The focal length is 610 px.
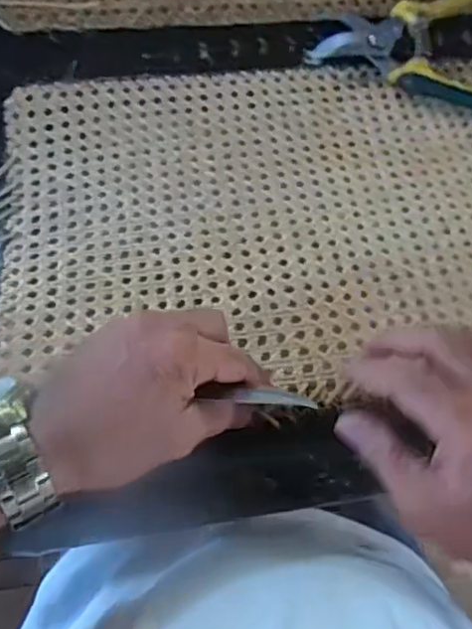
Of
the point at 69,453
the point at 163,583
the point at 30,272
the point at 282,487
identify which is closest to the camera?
the point at 69,453

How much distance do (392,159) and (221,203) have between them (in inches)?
5.71

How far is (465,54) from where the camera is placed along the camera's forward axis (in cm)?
54.5

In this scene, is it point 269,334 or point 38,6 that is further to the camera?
point 38,6

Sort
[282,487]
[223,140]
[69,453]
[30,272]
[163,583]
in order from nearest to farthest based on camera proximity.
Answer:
[69,453], [163,583], [282,487], [30,272], [223,140]

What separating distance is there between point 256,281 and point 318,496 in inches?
6.06

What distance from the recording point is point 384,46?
52.0 centimetres

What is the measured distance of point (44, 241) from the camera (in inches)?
18.31

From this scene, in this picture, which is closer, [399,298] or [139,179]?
[399,298]

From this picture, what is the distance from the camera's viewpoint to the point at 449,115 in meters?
0.511

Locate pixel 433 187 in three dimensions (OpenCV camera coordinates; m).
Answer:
(0.157, -0.101, 0.477)

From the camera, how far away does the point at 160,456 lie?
30.8 centimetres

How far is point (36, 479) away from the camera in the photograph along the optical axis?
0.272m

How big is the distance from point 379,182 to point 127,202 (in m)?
0.196

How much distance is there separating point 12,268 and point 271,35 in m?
0.291

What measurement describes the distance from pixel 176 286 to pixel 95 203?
10.4 centimetres

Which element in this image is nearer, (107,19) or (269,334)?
(269,334)

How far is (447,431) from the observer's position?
0.305 metres

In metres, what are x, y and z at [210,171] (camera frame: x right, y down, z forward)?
(-0.019, -0.112, 0.487)

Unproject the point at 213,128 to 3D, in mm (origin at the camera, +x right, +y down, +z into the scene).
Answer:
(-18, -150, 505)

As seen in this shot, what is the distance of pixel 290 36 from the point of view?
53.3 centimetres

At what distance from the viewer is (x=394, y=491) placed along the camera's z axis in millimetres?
323

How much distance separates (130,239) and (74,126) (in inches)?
4.80
